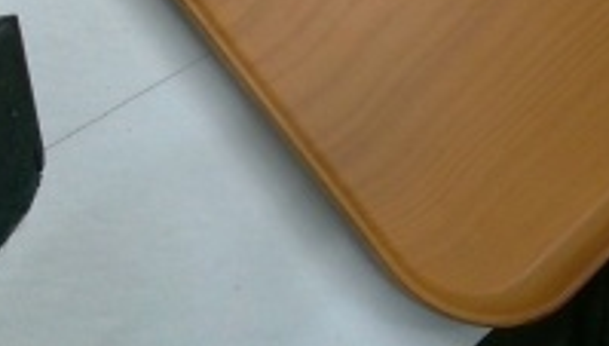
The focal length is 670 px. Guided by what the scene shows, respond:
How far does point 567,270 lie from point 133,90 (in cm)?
12.7

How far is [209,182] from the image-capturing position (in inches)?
6.98

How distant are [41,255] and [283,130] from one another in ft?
0.218

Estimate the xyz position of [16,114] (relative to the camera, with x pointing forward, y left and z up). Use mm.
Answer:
(85, 37, 8)

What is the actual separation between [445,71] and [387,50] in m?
0.019

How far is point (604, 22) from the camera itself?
0.706ft

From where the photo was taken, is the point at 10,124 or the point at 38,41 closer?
the point at 10,124

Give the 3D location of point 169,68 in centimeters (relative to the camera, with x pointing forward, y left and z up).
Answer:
(18.6, 3.8, 3.0)

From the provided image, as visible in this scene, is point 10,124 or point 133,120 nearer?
point 10,124

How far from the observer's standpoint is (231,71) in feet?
0.598

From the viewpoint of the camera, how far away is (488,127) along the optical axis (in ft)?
0.639

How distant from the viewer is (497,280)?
0.180 meters

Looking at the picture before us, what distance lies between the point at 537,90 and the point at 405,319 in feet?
0.270

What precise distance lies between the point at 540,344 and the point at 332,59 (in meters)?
0.095

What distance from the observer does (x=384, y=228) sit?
17.9cm

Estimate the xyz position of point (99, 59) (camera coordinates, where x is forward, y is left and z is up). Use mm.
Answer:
(183, 57, 32)

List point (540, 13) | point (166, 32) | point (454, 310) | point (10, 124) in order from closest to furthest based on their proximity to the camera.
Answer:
1. point (10, 124)
2. point (454, 310)
3. point (166, 32)
4. point (540, 13)

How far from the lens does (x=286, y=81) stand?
0.617 feet

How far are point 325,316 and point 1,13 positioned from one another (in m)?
0.121

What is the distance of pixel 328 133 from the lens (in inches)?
7.28

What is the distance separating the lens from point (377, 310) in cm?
17.4

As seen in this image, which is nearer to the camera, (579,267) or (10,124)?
(10,124)

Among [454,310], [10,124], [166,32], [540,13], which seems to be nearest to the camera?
[10,124]
